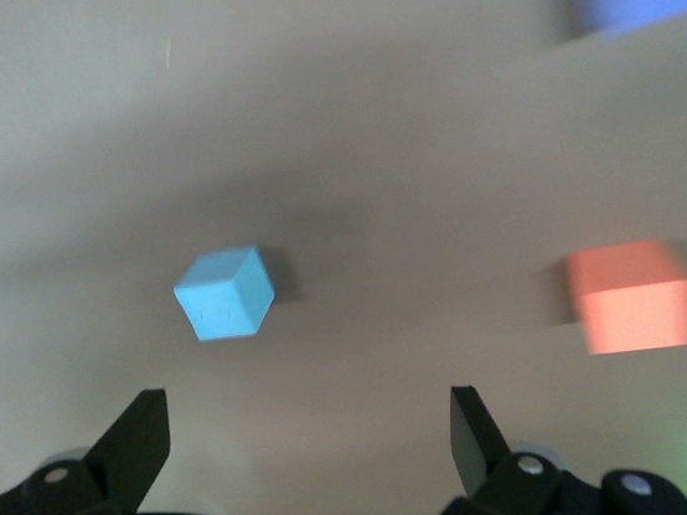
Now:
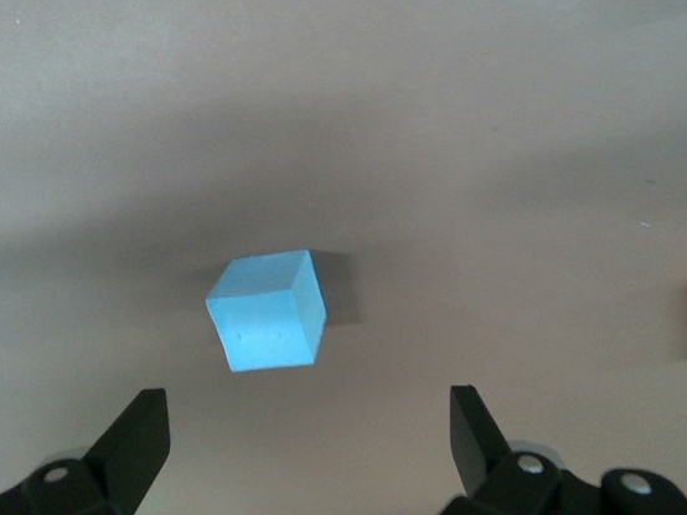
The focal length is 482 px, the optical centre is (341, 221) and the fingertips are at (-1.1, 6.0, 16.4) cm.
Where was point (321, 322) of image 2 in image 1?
[269, 301]
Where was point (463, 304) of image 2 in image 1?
[377, 284]
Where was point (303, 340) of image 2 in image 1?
[245, 318]
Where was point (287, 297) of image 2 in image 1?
[230, 287]
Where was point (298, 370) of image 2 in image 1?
[248, 338]
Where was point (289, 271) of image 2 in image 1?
[235, 266]
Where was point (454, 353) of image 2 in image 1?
[375, 322]
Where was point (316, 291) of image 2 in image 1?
[262, 278]
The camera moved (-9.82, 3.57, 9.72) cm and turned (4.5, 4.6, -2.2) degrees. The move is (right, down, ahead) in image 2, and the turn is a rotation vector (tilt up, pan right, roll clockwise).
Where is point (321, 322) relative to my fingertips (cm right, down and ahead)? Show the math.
Match in image 1: (269, 301)
Lens distortion: small
Without the rotation = (269, 301) rotated by (-4.5, -4.6, 2.2) degrees = (223, 338)
Shift in x = 223 − 321 = -98 px
Pixels from centre = 223 − 341 = -118 px
Depth = (focal length × move right − pixels from centre × move ahead) / shift = (482 × (-9.82) − (-118) × 9.72) / (-98) = (-4733.24 − (-1146.96)) / (-98) = -3586.28 / (-98) = 36.6 cm
Right of the camera = (x − centre x) × depth / focal length = (321 − 341) × 36.6 / 482 = -1.5 cm
Down from the camera = (y − centre y) × depth / focal length = (322 − 221) × 36.6 / 482 = 7.7 cm
Offset = (right, down, depth) − fingertips = (-1.5, 7.7, 36.6) − (-1.1, 6.0, 16.4) = (-0.4, 1.7, 20.2) cm
Would the fingertips close on that exact spot? no
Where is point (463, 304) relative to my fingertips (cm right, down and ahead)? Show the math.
Match in image 1: (377, 284)
Lens distortion: small
Without the rotation = (377, 284) rotated by (-4.5, -4.6, 2.2) degrees = (335, 323)
Shift in x = 335 − 463 = -128 px
Pixels from centre = 335 − 341 = -6 px
Depth = (focal length × move right − pixels from centre × move ahead) / shift = (482 × (-9.82) − (-6) × 9.72) / (-128) = (-4733.24 − (-58.32)) / (-128) = -4674.92 / (-128) = 36.5 cm
Right of the camera = (x − centre x) × depth / focal length = (463 − 341) × 36.5 / 482 = 9.2 cm
Down from the camera = (y − centre y) × depth / focal length = (304 − 221) × 36.5 / 482 = 6.3 cm
Offset = (right, down, depth) − fingertips = (9.2, 6.3, 36.5) − (-1.1, 6.0, 16.4) = (10.3, 0.3, 20.1) cm
Would the fingertips close on that exact spot? no
